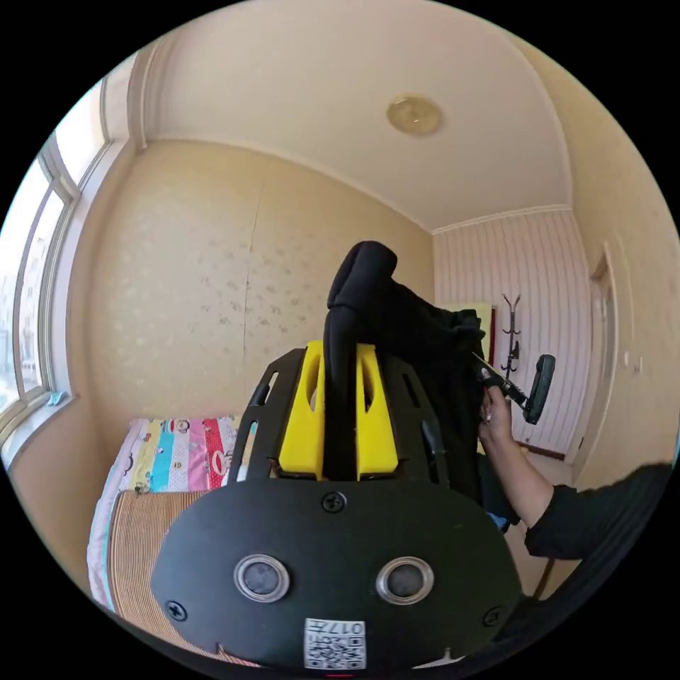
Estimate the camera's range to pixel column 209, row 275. 1.31 m
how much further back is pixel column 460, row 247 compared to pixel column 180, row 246 1.24 m
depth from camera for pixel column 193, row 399 1.31 m
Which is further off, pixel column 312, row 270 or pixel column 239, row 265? pixel column 312, row 270
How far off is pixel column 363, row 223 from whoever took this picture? 2.03 m
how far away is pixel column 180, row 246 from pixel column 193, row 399 1.22 m
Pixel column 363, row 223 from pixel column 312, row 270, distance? 0.91 m
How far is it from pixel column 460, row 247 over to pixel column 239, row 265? 2.82 m
